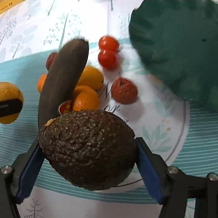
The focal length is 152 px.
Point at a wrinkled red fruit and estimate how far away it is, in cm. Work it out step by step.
Location: (124, 91)
Opposite edges: (110, 86), (138, 96)
Span in the image = sqrt((138 - 110)^2 + (96 - 86)^2) = 30 px
Actual span: about 3.3 cm
Distance from the camera = focal length * actual span / span in the image = 152 * 3.3 / 30 = 16.7 cm
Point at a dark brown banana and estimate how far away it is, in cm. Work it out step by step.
Location: (63, 76)
Opposite edges: (46, 78), (74, 89)
Span in the image = sqrt((74 - 46)^2 + (89 - 78)^2) = 30 px
Actual span: about 3.0 cm
Distance from the camera = focal length * actual span / span in the image = 152 * 3.0 / 30 = 15.2 cm
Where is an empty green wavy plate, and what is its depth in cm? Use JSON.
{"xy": [200, 47], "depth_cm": 16.8}
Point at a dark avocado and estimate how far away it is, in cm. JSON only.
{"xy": [90, 149], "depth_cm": 8.2}
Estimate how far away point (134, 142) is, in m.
0.10
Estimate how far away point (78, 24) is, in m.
0.28
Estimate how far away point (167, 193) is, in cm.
5.6
